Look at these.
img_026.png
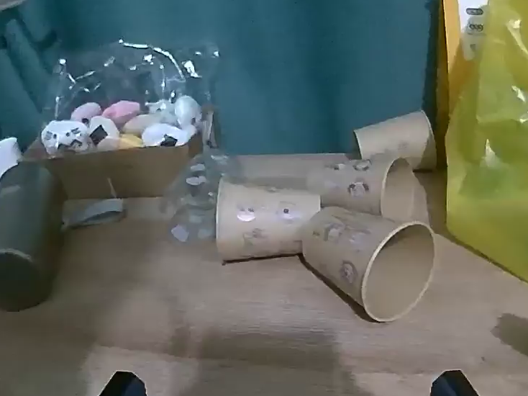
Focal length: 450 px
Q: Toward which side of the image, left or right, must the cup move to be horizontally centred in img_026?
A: left
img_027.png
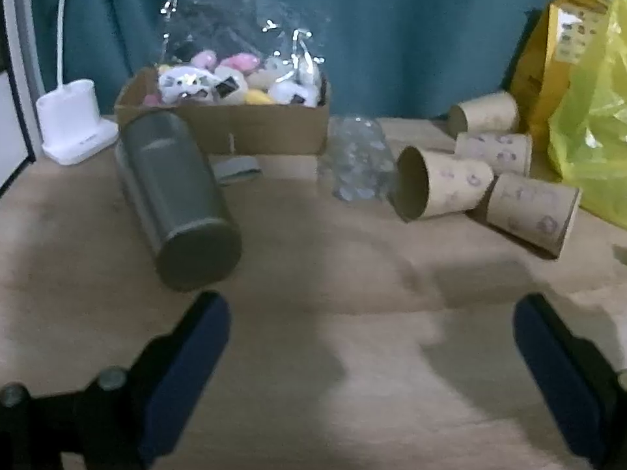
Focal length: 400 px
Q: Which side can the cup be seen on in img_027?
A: right
